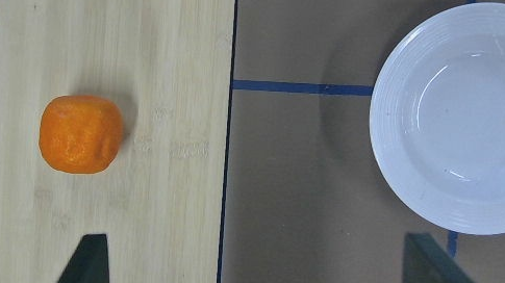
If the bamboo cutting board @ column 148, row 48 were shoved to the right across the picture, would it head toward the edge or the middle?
the middle
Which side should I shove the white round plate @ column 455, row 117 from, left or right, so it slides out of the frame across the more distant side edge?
right
